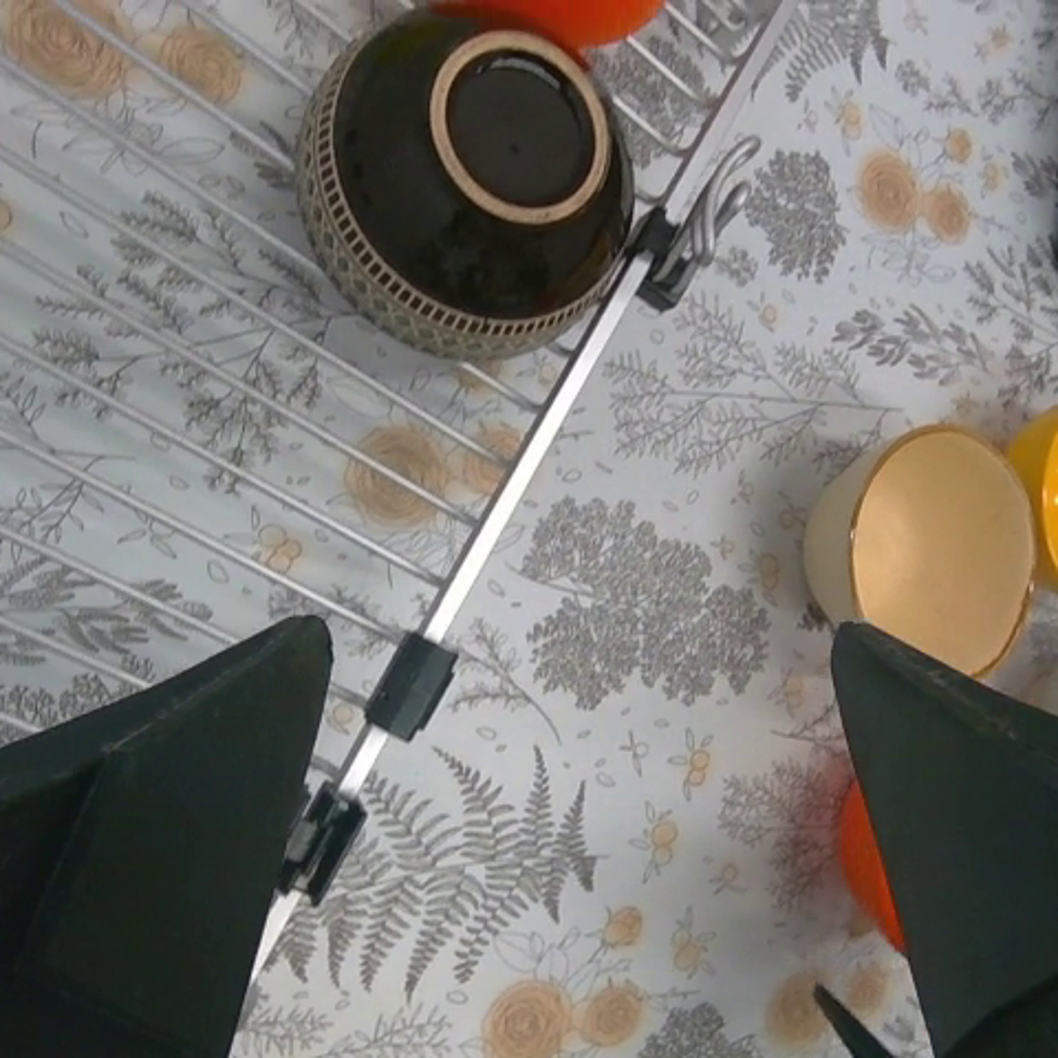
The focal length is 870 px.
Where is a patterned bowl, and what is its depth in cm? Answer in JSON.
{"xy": [463, 175], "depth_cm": 23.4}
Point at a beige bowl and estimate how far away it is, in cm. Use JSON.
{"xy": [920, 538], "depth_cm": 42.6}
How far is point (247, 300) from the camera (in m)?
0.30
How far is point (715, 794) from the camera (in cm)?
39.9
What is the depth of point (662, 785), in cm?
38.7
